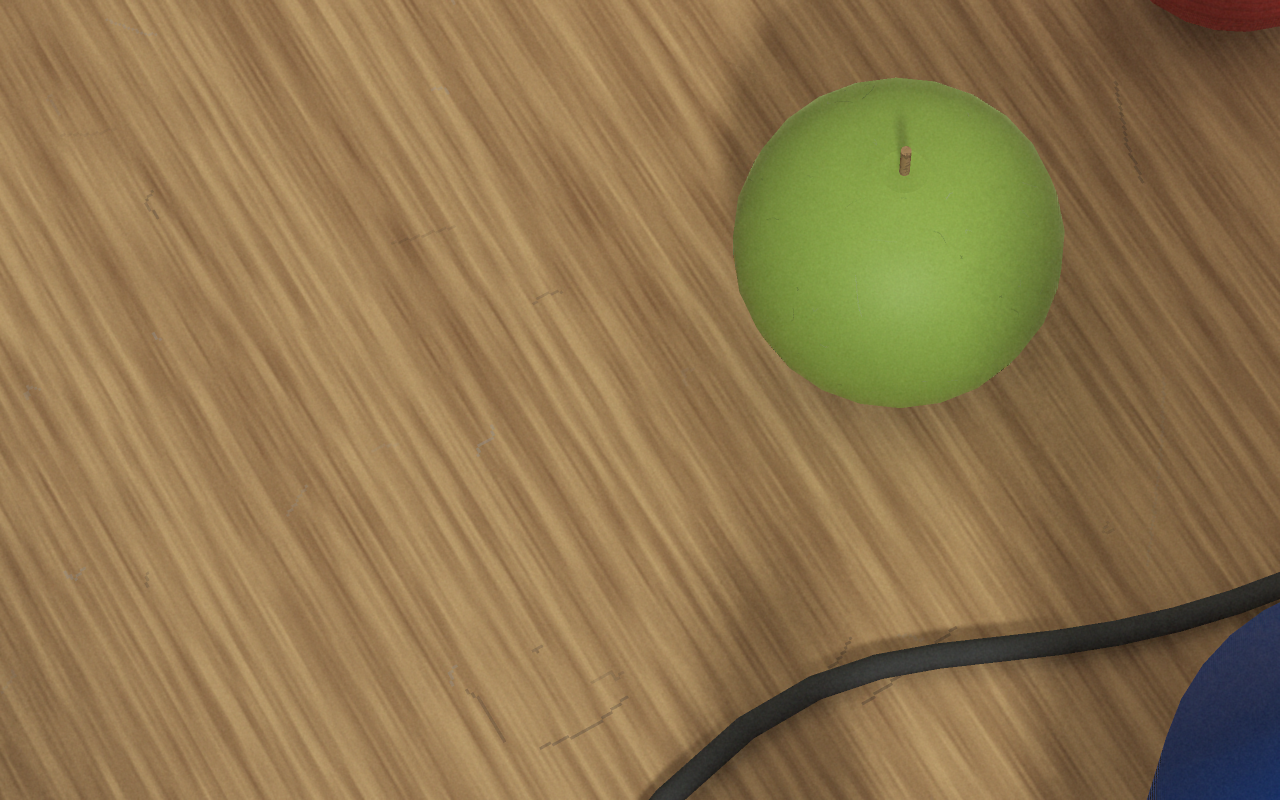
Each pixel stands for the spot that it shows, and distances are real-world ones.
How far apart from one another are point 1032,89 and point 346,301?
0.608 ft

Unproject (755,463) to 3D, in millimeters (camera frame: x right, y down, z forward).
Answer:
(29, 16, 959)

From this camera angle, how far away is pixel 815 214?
91.0 centimetres

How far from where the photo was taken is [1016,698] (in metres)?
0.932

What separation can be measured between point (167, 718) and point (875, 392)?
0.188m

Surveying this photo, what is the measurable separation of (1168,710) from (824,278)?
134mm

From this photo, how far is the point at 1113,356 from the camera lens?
969 mm

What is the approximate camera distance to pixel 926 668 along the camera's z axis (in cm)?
93.1

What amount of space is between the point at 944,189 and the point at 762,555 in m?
0.105

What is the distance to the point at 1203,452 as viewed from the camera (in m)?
0.958

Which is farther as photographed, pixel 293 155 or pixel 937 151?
pixel 293 155

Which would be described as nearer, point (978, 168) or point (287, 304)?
point (978, 168)

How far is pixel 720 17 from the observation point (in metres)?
1.011

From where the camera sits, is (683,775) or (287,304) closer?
(683,775)

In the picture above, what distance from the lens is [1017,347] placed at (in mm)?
929

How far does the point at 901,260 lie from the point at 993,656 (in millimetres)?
101

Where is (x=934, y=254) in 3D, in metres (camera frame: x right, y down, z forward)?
(0.069, -0.034, 0.904)

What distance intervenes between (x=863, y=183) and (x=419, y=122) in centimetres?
14.4

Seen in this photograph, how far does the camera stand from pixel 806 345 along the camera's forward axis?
92.2 centimetres

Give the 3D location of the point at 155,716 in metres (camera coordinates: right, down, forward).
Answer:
(-0.117, 0.076, 0.934)

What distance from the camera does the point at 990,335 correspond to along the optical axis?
3.005 feet
